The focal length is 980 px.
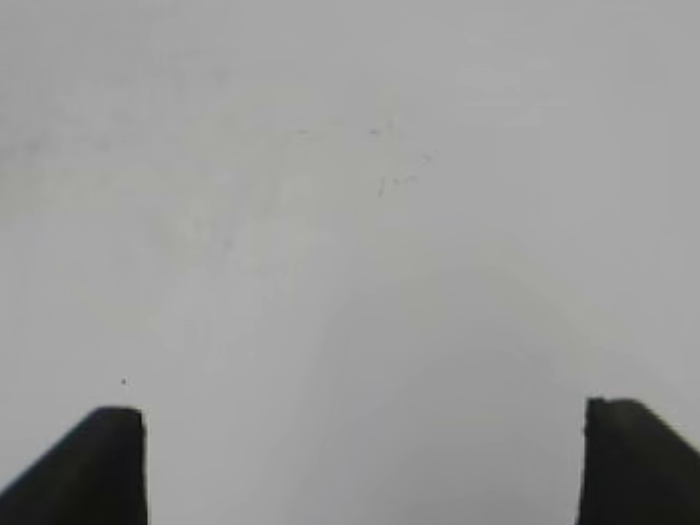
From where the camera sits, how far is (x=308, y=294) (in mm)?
421

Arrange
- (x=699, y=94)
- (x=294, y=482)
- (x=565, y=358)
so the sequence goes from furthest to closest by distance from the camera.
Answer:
(x=699, y=94)
(x=565, y=358)
(x=294, y=482)

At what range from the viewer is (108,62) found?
504 mm

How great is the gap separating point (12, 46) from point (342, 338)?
240mm

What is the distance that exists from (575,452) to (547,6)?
0.273m

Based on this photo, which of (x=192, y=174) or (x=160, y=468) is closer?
(x=160, y=468)

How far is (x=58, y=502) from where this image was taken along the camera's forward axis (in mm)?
93

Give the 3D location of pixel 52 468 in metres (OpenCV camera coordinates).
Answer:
(-0.030, 0.021, 0.100)

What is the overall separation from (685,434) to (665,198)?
12.6 cm

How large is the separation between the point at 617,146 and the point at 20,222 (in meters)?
0.284

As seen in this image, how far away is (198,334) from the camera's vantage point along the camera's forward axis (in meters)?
0.407

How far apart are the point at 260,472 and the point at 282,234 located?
4.56 inches

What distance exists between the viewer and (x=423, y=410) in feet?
1.278

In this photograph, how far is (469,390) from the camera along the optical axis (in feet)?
1.299

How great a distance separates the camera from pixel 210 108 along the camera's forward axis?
0.487m

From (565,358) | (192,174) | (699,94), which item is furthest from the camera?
(699,94)

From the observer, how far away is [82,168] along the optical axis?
0.459m

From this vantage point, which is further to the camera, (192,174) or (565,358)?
(192,174)

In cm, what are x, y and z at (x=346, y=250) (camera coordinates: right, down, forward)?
(-0.2, -0.5, 43.7)

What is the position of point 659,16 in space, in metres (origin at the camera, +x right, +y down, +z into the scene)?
(0.173, -0.137, 0.545)

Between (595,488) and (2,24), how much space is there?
477mm

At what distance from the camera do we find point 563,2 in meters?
0.549
